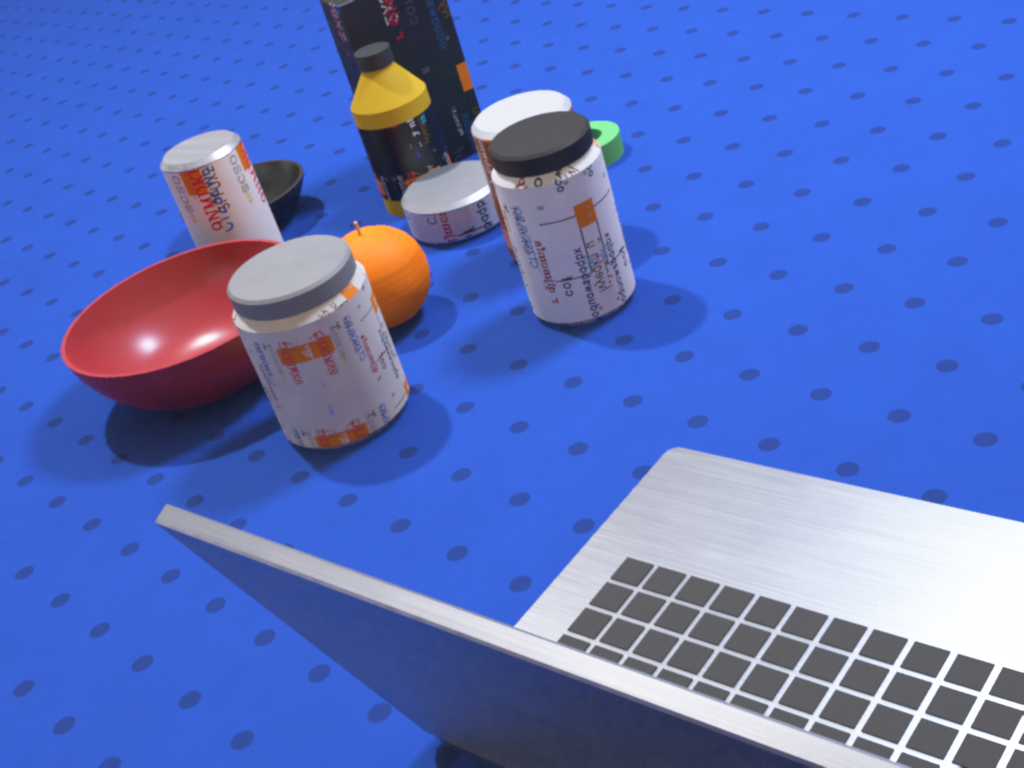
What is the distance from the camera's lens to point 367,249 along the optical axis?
0.92 metres

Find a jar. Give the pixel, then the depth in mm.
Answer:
[561, 217], 841 mm

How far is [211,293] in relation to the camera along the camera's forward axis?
1023mm

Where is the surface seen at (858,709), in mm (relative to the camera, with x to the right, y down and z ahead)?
(144, 135, 549)

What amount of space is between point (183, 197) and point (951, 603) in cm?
67.2

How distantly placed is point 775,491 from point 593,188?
0.26 meters

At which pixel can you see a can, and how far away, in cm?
(450, 204), 102.7 cm

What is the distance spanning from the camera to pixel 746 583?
0.63m

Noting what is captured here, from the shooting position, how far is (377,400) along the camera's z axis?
2.740 feet

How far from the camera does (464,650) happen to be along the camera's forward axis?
0.40 m

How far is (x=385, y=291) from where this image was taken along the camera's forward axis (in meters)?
0.92

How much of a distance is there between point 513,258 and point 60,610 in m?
0.41

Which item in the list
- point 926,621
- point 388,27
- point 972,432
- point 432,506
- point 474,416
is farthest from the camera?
point 388,27

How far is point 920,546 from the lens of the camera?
0.62 m

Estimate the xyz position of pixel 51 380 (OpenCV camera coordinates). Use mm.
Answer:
(-364, -3, 1043)

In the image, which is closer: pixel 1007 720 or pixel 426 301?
pixel 1007 720

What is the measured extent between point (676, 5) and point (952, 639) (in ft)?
3.10

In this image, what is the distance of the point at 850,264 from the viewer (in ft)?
2.82

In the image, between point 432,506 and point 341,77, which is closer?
point 432,506
